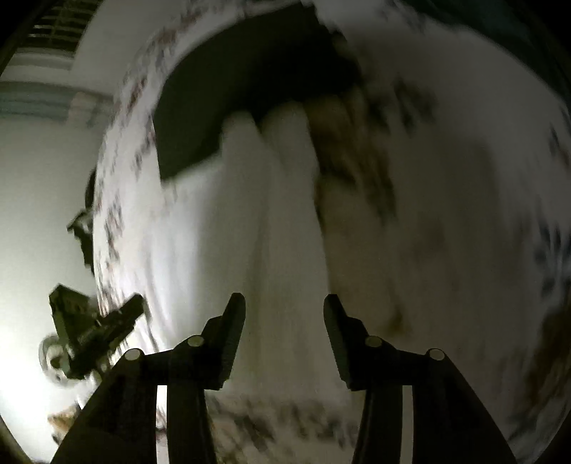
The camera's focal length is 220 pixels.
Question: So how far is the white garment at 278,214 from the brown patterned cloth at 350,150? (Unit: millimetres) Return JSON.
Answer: {"result_mm": 105}

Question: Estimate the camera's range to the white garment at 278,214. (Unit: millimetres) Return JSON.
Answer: {"result_mm": 243}

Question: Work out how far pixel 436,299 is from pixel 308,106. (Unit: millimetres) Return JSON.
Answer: {"result_mm": 246}

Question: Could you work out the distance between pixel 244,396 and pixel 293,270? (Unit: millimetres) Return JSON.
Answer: {"result_mm": 226}

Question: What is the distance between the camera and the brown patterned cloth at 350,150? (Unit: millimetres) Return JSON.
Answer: {"result_mm": 205}

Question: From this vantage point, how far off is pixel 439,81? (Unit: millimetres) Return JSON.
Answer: {"result_mm": 147}

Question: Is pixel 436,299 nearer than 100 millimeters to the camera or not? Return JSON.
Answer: {"result": false}

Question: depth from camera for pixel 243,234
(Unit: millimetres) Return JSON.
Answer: {"result_mm": 266}

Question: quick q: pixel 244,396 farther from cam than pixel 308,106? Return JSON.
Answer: {"result": true}

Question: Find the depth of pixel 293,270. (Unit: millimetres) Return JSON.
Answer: {"result_mm": 232}

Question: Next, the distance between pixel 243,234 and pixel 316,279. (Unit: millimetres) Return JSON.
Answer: {"result_mm": 107}

